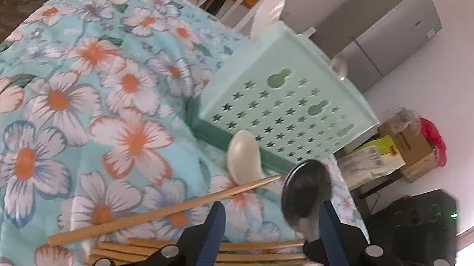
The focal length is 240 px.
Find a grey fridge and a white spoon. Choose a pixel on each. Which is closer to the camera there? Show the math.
Grey fridge: pixel (386, 27), depth ~ 171.8 cm
White spoon: pixel (242, 154), depth ~ 23.2 cm
Depths: 23.2 < 171.8
Answer: white spoon
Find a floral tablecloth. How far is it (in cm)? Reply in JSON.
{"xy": [79, 119], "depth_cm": 13.0}
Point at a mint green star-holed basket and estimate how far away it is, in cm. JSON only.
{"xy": [291, 104], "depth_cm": 24.0}
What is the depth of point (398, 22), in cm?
167.9
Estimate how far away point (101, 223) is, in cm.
11.6
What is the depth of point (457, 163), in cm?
146.9
